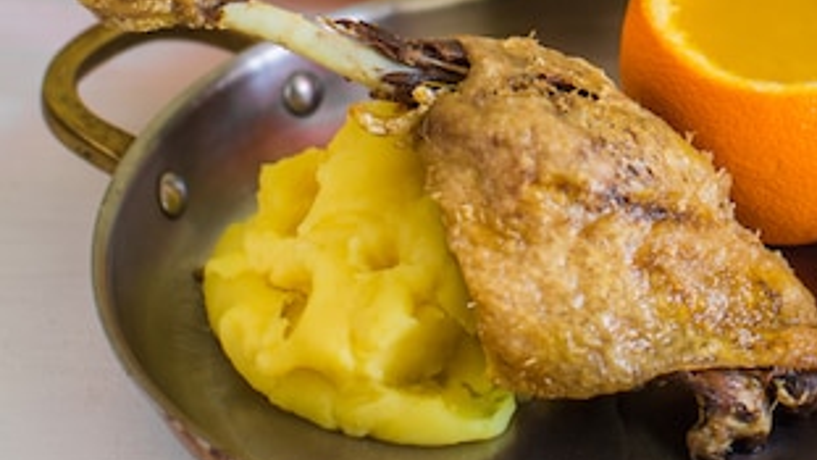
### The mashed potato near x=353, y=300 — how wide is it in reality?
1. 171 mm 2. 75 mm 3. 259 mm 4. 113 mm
2

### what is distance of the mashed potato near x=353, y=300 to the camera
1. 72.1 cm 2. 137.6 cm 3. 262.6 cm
1

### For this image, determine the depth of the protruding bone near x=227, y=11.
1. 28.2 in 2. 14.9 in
1

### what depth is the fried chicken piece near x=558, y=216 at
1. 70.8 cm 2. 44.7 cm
1

